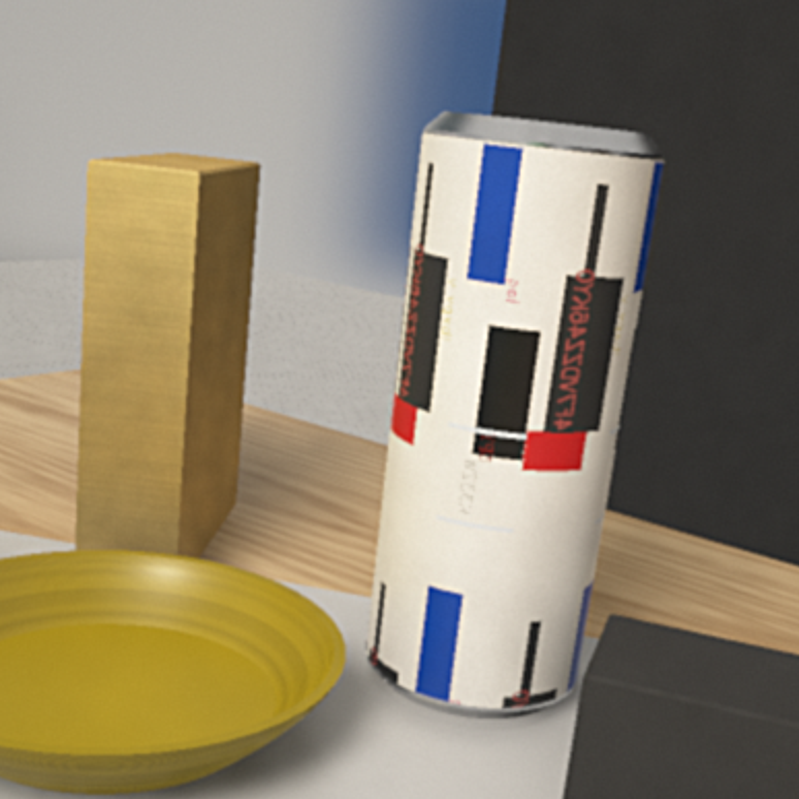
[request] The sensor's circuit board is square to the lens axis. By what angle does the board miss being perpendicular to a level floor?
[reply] 13°
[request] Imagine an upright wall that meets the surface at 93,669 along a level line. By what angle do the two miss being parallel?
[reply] 90°
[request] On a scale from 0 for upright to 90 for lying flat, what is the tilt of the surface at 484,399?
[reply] 0°
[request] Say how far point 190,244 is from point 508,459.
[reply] 103 millimetres
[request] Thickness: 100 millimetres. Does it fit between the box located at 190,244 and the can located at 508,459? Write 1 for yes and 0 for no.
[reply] 0
